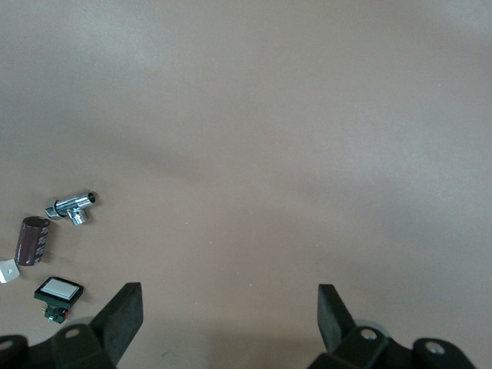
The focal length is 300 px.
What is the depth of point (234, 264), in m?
0.419
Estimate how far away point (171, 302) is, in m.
0.433
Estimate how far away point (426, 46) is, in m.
0.353
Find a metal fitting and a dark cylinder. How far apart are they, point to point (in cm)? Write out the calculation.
Metal fitting: at (72, 207), depth ≈ 37.9 cm
Dark cylinder: at (34, 227), depth ≈ 38.1 cm
Gap across the image ≈ 5.7 cm
Depth gap = 38.1 - 37.9 = 0.2 cm
Distance = sqrt(gap across the image^2 + depth gap^2) = sqrt(5.7^2 + 0.2^2) = 5.7 cm
